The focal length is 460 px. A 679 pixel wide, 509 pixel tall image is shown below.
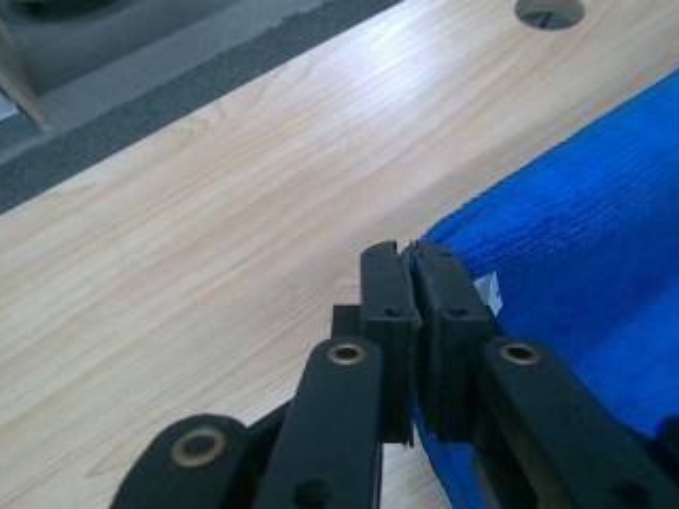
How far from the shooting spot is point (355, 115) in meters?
0.298

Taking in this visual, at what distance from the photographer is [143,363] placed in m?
0.230

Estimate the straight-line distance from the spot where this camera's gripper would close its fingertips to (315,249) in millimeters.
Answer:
141

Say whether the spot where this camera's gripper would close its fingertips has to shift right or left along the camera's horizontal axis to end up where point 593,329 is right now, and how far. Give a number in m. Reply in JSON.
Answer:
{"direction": "right", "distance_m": 0.098}

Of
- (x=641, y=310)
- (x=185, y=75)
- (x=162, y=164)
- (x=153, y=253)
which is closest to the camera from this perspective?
(x=641, y=310)

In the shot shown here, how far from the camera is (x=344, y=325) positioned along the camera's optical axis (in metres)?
0.090

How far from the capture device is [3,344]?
247 millimetres

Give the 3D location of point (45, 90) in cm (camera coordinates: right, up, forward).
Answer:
(-83.5, 46.9, 133.0)

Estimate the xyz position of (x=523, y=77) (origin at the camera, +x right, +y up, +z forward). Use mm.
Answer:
(121, 116, 296)

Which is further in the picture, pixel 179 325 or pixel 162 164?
pixel 162 164

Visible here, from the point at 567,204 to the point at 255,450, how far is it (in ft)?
0.372

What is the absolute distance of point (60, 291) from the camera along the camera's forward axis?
259 mm

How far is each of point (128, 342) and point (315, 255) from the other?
0.105 m

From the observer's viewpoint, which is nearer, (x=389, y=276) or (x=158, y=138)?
(x=389, y=276)

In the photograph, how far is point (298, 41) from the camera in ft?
4.220

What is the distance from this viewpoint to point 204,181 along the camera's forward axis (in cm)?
28.6

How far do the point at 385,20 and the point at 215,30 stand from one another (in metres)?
1.195

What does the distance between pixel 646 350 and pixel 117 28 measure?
166.1 cm

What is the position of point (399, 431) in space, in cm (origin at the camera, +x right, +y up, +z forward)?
(1.1, -3.1, 8.1)

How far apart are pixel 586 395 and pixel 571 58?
1.008 ft

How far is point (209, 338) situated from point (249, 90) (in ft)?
0.599

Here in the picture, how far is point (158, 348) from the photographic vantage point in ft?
0.765

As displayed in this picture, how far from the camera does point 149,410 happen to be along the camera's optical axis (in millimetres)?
218

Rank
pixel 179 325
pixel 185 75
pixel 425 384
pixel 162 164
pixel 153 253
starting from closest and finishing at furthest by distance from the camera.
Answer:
pixel 425 384
pixel 179 325
pixel 153 253
pixel 162 164
pixel 185 75

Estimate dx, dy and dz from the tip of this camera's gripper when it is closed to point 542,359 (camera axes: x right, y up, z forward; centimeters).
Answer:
(1.5, -0.9, -4.4)

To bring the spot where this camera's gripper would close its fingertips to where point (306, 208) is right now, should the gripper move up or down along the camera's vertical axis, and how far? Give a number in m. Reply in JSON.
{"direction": "up", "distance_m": 0.033}

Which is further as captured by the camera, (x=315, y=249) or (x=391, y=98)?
(x=391, y=98)
